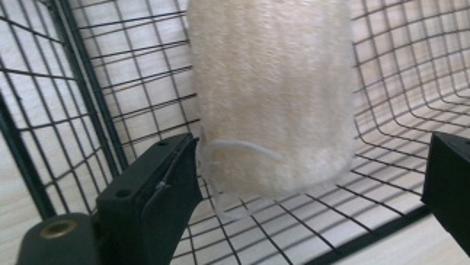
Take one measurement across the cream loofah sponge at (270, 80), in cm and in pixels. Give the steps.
True span ≈ 5.5 cm
Edge pixels: (197, 87), (349, 74)
Span in pixels = sqrt((349 - 197)^2 + (87 - 74)^2) = 153 px
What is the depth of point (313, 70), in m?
0.104
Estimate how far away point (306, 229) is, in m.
0.183
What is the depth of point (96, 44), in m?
0.137
